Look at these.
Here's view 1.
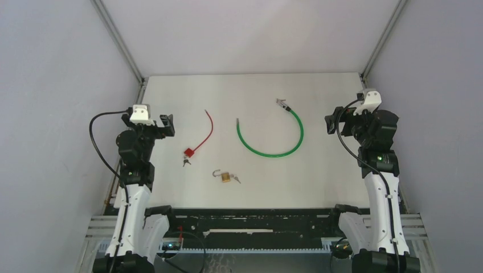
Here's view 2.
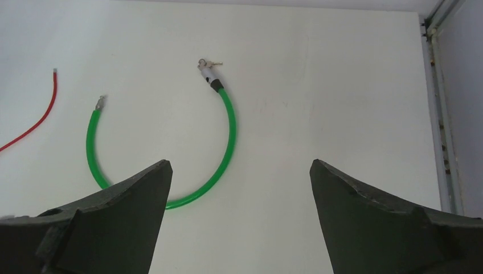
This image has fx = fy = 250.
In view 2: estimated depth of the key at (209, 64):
50.1cm
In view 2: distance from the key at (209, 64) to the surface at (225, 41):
7.3cm
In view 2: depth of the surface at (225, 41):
53.1cm
